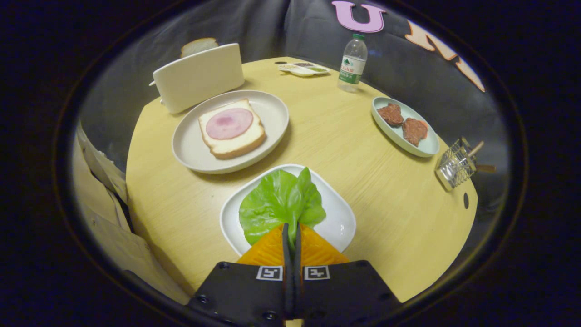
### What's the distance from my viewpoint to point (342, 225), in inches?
About 6.4 in.

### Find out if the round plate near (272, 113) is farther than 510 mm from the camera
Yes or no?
No.

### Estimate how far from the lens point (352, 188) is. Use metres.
About 0.201 m.

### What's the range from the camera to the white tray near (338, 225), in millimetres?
About 165 mm.

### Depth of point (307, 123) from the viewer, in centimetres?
About 26.6 cm.

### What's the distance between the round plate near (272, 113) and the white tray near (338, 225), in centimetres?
About 23.1 cm.

